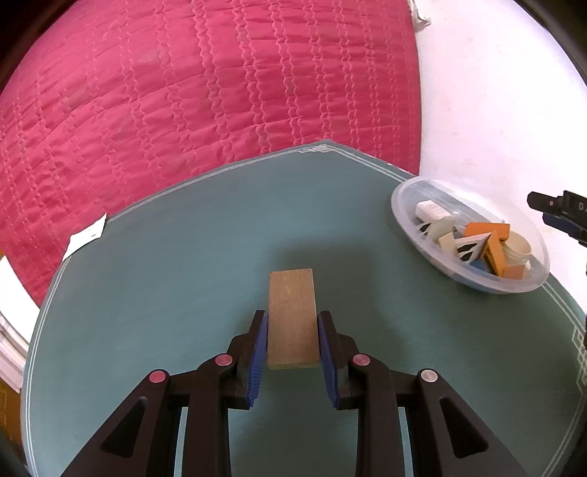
[request] Is the spot at pixel (140,313) nearer than 0.3 meters to the camera or not? Answer yes or no.
[reply] Yes.
[request] Is the spot at pixel (418,300) nearer than 0.4 meters to the camera or not? Answer yes or no.
[reply] Yes.
[request] Is the spot at pixel (171,207) nearer than 0.2 meters to the camera or not? Answer yes or no.
[reply] No.
